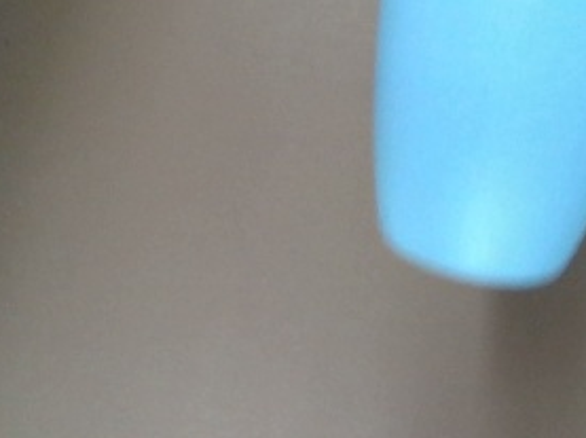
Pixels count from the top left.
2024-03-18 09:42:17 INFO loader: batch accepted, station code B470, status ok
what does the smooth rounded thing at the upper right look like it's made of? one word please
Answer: plastic
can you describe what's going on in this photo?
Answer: it's a blurry close-up of a plain brownish-grey surface, mostly empty. a smooth light-blue object with a rounded end, possibly a plastic cup, pokes in at the upper right and is cut off by the edges of the photo.
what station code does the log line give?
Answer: B470
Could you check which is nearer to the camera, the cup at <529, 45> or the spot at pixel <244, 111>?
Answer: the cup at <529, 45>
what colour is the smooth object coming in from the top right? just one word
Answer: blue
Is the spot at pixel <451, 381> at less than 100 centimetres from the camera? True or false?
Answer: true
